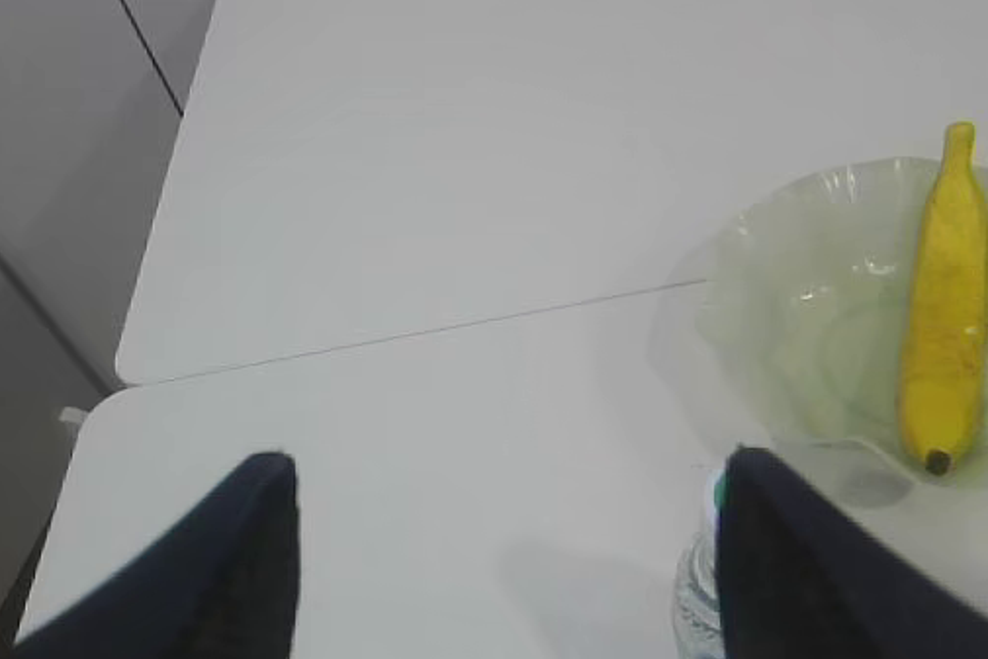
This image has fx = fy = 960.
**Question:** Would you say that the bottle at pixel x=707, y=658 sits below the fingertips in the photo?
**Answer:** yes

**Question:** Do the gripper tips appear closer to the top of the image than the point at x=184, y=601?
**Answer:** yes

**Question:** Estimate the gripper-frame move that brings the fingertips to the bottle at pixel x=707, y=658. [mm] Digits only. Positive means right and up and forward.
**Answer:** (70, -168, 157)

